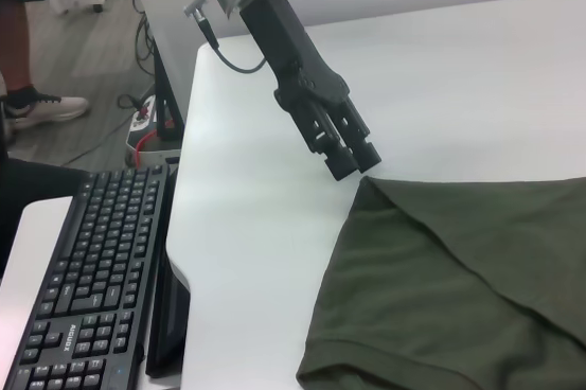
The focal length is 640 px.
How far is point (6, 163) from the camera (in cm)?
111.7
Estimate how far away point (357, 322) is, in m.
0.397
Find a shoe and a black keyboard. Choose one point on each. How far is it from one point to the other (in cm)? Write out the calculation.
Shoe: at (49, 109), depth ≈ 216.7 cm
Black keyboard: at (70, 385), depth ≈ 61.3 cm
Difference in the image plane ≈ 72.0 cm
Depth difference = 216.7 − 61.3 = 155.4 cm
Straight-line distance = √(difference in the image plane² + depth difference²) = √(72.0² + 155.4²) = 171.3 cm
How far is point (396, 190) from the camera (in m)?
0.486
